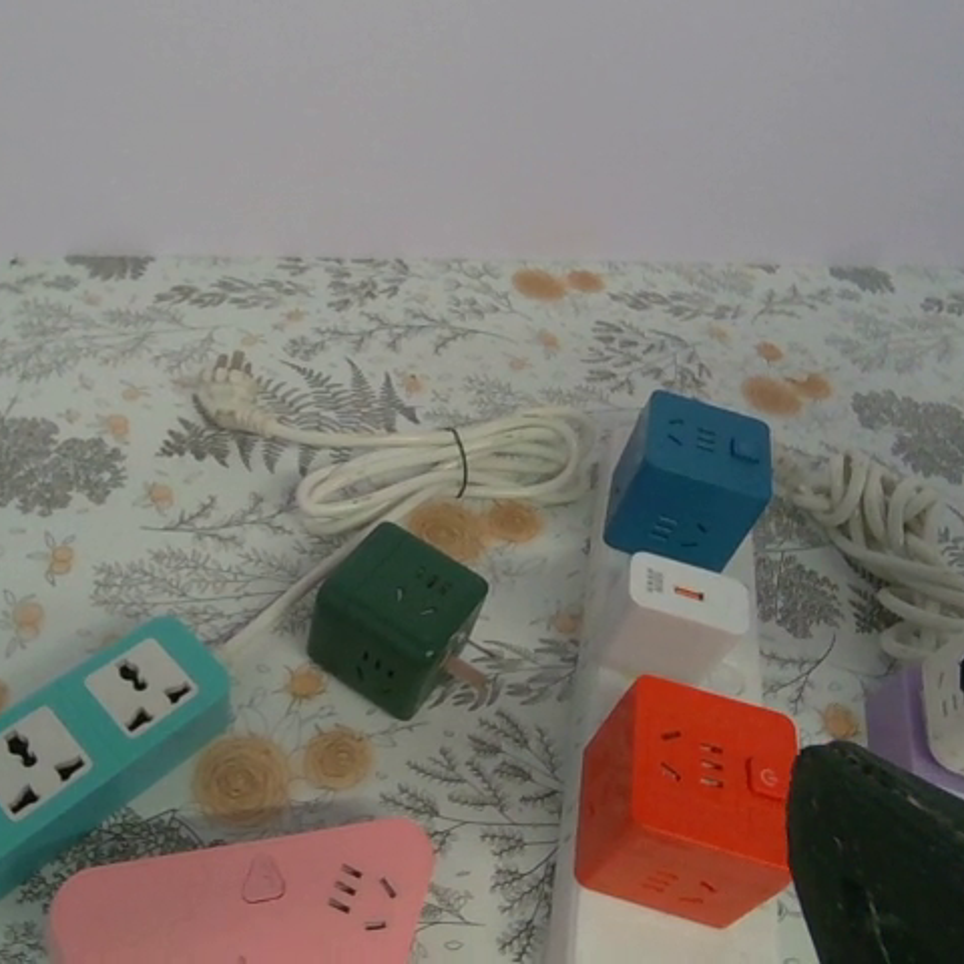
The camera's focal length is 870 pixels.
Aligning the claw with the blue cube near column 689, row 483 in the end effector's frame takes 14.4 cm to the right and 9.6 cm down.
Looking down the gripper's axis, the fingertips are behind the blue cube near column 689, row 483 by 28.7 cm.
